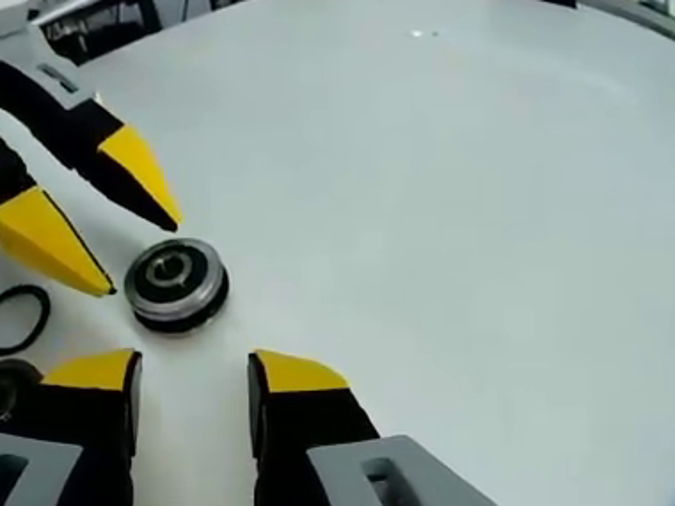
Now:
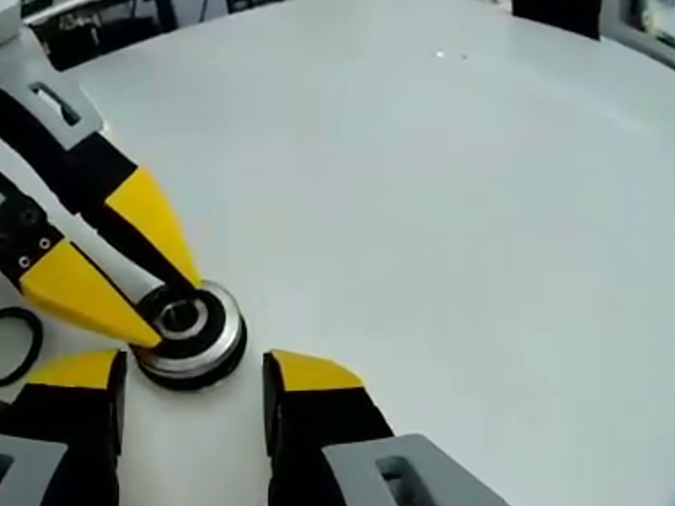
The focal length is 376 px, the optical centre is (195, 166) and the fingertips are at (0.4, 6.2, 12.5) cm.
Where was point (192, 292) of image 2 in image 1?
[177, 243]
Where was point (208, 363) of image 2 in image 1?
[192, 305]
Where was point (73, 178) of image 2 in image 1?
[71, 133]
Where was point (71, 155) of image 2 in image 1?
[70, 113]
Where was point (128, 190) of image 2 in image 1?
[118, 139]
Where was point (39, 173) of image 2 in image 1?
[40, 138]
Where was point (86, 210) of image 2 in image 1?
[80, 163]
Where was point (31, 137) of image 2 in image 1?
[35, 105]
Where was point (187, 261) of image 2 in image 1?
[167, 199]
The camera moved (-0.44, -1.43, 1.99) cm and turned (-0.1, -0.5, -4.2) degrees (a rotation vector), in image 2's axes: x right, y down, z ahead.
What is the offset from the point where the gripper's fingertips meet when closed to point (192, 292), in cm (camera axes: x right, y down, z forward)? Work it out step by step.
In image 1: (177, 243)
Lens distortion: small
Corrected for the turn = (177, 243) rotated by (0.1, 0.5, 4.2) degrees = (175, 241)
Parallax in y = 241 - 292 = -51 px
Pixels from centre = 241 - 166 = 75 px
Depth = (focal length * move down - pixels from centre * move ahead) / parallax = (376 * (-1.43) - 75 * 1.99) / (-51) = (-537.68 - 149.25) / (-51) = -686.93 / (-51) = 13.5 cm
Right of the camera ≈ -0.1 cm
Down from the camera ≈ 4.7 cm
From the fingertips = (right, down, depth) - fingertips = (-0.1, 4.7, 13.5) - (0.4, 6.2, 12.5) = (-0.5, -1.5, 1.0) cm
Between the fingers? maybe
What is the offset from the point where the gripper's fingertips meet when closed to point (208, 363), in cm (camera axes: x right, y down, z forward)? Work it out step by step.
In image 1: (192, 305)
Lens distortion: too large to triangulate
Depth by eye ≈ 11.0 cm
Right of the camera ≈ 0.4 cm
Down from the camera ≈ 6.4 cm
From the fingertips = (right, down, depth) - fingertips = (0.4, 6.4, 11.0) - (0.4, 6.2, 12.5) = (0.0, 0.2, -1.5) cm
Between the fingers? yes
